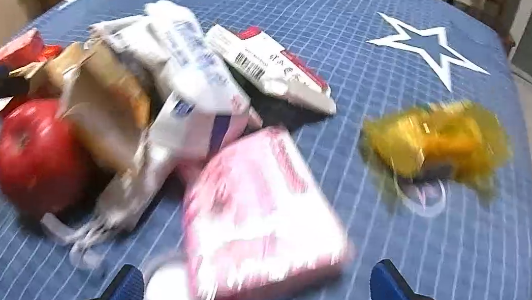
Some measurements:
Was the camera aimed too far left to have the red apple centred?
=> No.
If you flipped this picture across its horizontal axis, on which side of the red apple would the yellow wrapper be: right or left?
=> Right.
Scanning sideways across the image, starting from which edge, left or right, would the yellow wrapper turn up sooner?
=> Right.
